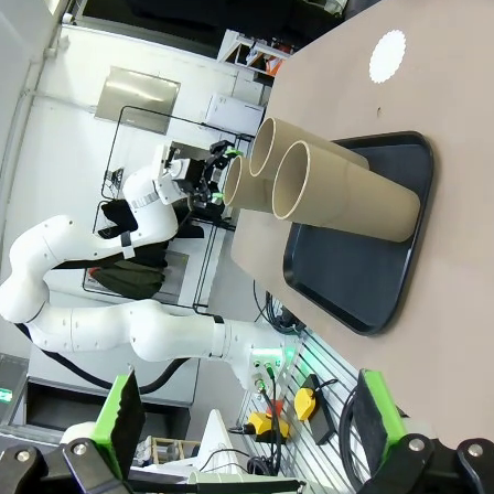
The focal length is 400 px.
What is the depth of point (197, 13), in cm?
212.0
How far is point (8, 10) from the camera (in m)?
2.599
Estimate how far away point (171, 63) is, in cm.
399.2
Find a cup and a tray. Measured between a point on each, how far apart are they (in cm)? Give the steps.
Cup: pixel (322, 190), depth: about 38.2 cm
Tray: pixel (354, 276), depth: about 54.3 cm
Difference in the image plane: about 12.0 cm
Depth difference = 54.3 - 38.2 = 16.1 cm
Straight-line distance = sqrt(difference in the image plane^2 + depth difference^2) = sqrt(12.0^2 + 16.1^2) = 20.1 cm
